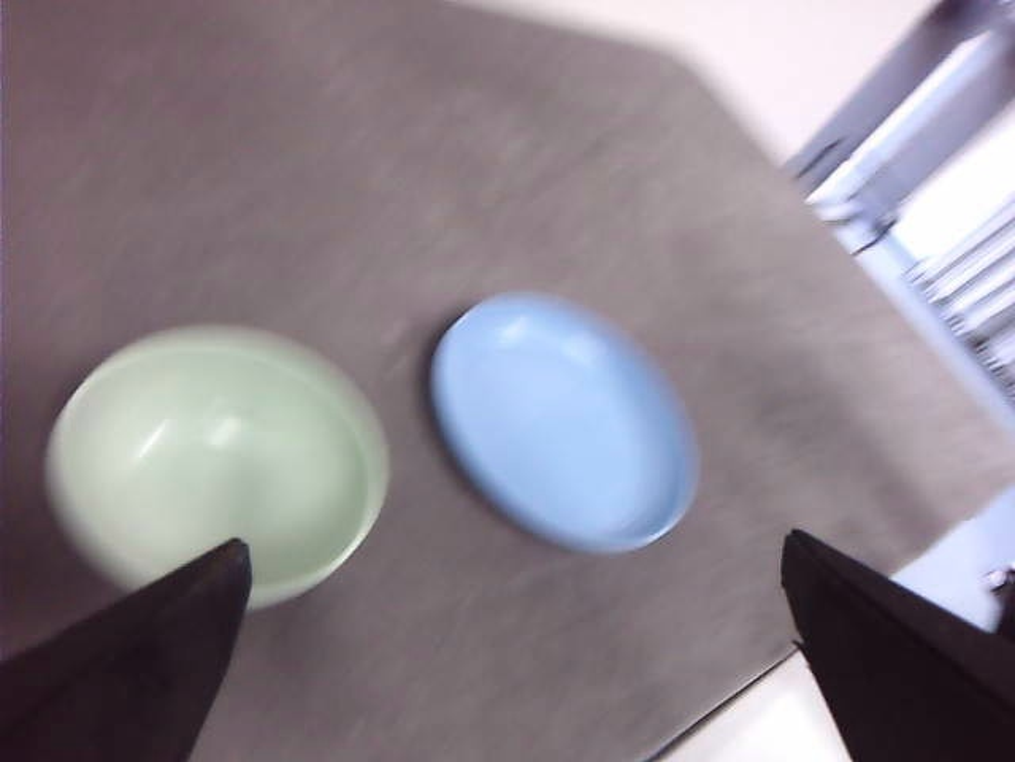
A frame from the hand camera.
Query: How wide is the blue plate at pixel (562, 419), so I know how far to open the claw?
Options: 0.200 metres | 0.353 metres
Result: 0.200 metres
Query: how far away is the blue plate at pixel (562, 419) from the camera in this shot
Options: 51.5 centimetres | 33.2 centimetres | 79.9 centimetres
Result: 51.5 centimetres
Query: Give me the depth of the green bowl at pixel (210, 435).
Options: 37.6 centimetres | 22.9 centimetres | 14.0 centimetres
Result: 37.6 centimetres
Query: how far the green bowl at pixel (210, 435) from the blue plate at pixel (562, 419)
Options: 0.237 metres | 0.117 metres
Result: 0.237 metres
